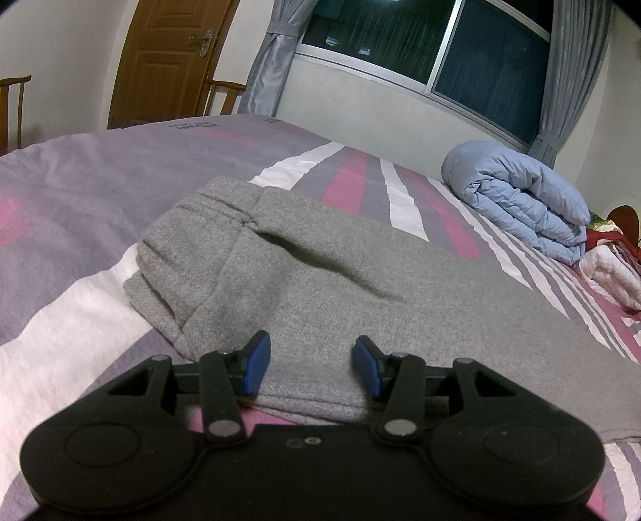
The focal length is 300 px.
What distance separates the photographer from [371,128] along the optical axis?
1.486 meters

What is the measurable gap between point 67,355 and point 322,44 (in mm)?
1829

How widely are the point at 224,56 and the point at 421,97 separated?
1148 mm

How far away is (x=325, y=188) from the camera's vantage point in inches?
16.71

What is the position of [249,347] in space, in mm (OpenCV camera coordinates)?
(-27, 30, 117)

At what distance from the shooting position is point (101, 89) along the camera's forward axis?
1.359 m

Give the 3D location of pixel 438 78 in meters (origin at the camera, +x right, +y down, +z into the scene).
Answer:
(0.711, -1.122, 1.332)

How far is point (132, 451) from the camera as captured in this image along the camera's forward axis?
0.146ft

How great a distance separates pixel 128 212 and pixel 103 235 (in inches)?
1.66

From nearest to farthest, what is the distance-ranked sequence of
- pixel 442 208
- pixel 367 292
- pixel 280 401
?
pixel 280 401, pixel 367 292, pixel 442 208

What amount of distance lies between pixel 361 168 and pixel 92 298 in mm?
682

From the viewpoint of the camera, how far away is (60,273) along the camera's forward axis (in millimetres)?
128

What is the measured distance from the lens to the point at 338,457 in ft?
0.168

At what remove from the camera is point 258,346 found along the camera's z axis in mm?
119

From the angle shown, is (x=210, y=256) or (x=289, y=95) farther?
(x=289, y=95)

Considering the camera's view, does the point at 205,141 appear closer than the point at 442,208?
Yes

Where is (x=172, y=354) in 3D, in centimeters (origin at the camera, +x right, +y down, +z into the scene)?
(-6.8, 3.8, 12.7)

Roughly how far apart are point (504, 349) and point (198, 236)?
0.222 meters

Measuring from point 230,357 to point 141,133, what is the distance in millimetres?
496

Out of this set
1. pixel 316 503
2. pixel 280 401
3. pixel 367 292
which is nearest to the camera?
pixel 316 503

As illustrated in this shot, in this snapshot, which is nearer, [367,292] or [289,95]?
[367,292]

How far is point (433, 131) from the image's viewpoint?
1.449 meters

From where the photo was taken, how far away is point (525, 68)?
3.821 ft
